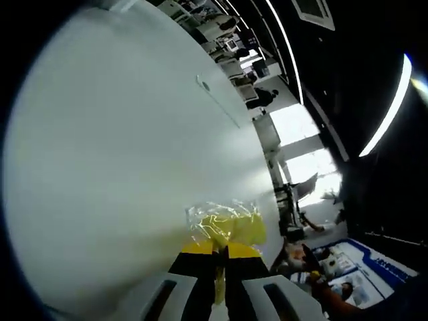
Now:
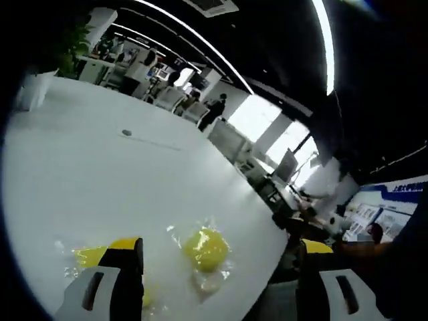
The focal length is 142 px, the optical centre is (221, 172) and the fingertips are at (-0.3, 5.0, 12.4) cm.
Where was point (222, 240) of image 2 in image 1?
[260, 226]
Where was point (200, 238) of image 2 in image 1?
[252, 218]
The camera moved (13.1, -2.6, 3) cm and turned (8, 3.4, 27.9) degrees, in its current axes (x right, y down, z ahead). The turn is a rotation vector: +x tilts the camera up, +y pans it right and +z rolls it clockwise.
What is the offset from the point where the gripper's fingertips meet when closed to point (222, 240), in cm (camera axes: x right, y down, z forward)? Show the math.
In image 1: (260, 226)
Lens distortion: too large to triangulate
Estimated depth ≈ 27.3 cm
Right of the camera ≈ 0.2 cm
Down from the camera ≈ 14.1 cm
Offset = (right, down, depth) - fingertips = (0.2, 14.1, 27.3) - (-0.3, 5.0, 12.4) = (0.5, 9.1, 14.9) cm
Between the fingers? no
